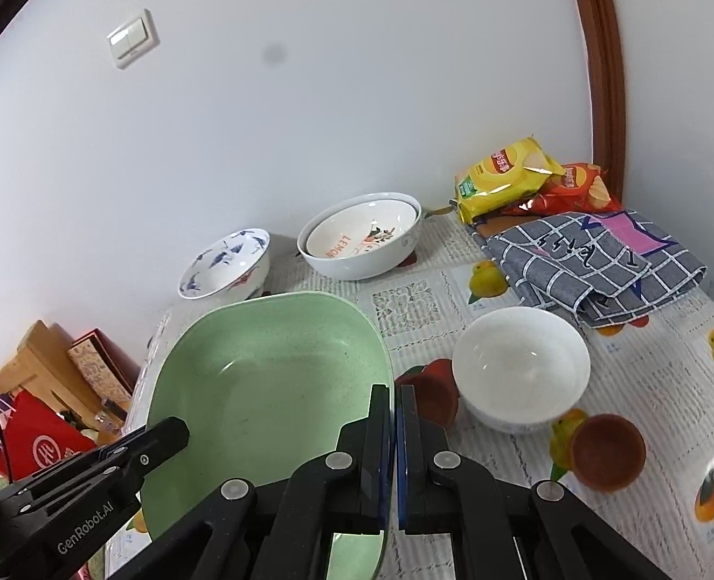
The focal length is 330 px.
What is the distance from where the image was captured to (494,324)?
0.29 m

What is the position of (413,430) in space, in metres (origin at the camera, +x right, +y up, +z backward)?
(0.015, -0.040, -0.087)

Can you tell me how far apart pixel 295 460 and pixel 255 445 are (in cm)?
2.5

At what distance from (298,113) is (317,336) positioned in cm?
44.9

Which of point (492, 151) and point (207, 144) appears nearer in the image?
point (207, 144)

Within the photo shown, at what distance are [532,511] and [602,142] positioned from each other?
0.73 metres

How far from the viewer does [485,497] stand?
0.06 m

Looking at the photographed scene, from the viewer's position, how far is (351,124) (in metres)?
0.51

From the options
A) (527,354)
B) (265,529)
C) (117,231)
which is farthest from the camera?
(117,231)

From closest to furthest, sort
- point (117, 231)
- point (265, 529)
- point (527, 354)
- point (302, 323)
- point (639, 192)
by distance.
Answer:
point (265, 529), point (302, 323), point (527, 354), point (639, 192), point (117, 231)

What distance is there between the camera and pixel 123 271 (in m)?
0.61

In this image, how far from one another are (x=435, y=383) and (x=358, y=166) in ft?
1.31

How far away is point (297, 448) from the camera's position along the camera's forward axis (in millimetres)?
162

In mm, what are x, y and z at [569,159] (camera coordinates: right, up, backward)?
(429, 281, -547)

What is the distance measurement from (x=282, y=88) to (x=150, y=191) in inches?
12.09

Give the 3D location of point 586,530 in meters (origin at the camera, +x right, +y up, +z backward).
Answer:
(0.046, -0.049, -0.042)

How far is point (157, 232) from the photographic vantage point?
57.2 centimetres

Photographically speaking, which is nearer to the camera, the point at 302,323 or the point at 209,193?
the point at 302,323

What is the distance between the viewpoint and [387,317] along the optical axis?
417 mm

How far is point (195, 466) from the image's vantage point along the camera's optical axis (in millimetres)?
159

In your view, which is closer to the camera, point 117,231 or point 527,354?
point 527,354

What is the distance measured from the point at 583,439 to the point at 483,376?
11.3cm

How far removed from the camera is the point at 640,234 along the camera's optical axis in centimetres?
32.8
